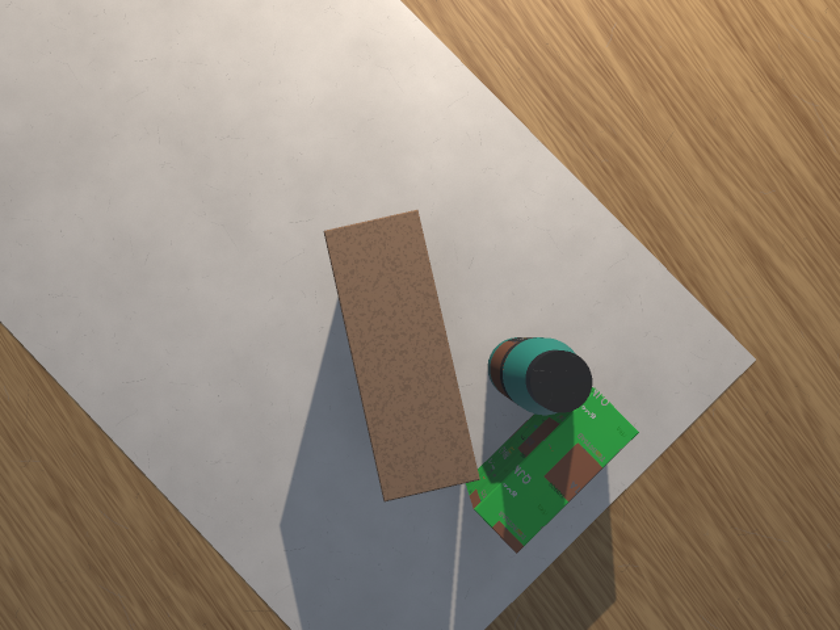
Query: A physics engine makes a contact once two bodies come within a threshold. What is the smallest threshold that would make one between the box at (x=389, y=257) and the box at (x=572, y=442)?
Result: About 0.7 inches.
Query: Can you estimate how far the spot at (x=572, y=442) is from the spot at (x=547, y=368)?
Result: About 3.1 inches.
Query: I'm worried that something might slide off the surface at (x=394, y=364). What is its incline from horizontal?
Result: About 0°.
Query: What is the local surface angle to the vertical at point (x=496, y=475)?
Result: About 0°.
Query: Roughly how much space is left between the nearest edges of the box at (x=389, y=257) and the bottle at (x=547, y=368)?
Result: About 1.0 inches.
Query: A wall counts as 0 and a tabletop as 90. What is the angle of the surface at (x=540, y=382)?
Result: About 90°.
